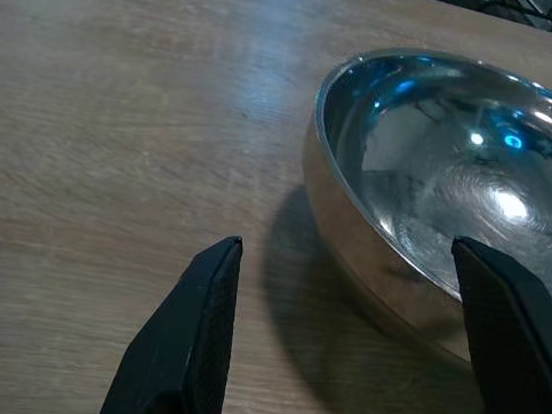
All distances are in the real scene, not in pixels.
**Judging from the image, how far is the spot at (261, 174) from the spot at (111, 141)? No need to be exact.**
Just about 7 cm.

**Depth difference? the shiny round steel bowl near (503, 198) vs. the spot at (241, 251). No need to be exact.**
Around 11 cm, I think.

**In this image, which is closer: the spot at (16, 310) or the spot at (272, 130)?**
The spot at (16, 310) is closer to the camera.

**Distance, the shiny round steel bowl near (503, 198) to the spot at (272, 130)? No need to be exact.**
Roughly 12 cm.

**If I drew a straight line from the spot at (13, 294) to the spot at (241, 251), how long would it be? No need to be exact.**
Approximately 10 cm.

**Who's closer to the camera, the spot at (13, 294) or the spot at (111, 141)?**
The spot at (13, 294), by the look of it.

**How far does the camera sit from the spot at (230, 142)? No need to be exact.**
The camera is 23 cm from the spot at (230, 142).

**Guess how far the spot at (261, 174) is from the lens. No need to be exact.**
About 22 cm.

